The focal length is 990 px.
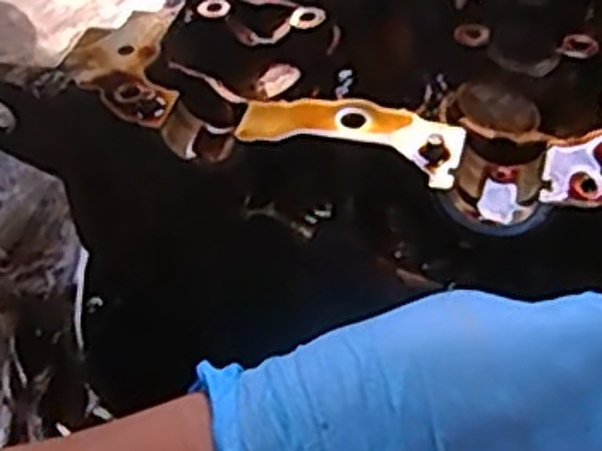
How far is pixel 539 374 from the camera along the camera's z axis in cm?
23.4

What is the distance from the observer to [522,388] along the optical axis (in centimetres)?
23.2

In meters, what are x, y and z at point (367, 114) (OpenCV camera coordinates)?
(0.022, -0.037, 0.328)

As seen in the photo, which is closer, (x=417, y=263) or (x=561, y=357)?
(x=561, y=357)

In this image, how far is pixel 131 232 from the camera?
379 mm

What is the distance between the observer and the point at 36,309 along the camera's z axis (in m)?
0.421

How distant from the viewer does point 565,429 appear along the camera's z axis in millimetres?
232

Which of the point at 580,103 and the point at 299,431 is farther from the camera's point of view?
the point at 580,103

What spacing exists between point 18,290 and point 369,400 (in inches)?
9.65

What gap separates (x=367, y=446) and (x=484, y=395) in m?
0.030

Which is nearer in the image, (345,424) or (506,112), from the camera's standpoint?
(345,424)

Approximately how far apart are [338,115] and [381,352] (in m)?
0.113

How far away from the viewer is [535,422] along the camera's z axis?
0.756 ft

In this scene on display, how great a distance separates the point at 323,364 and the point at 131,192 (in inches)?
6.10

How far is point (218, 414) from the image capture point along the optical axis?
0.223 metres

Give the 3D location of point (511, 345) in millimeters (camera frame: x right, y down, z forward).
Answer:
(50, 29, 239)

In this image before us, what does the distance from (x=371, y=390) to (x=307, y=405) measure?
16 mm

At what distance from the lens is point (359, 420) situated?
227mm

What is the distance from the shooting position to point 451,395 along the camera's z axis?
0.232 m

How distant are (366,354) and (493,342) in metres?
0.031

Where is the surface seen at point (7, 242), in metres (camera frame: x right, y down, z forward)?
(-0.136, 0.008, 0.453)
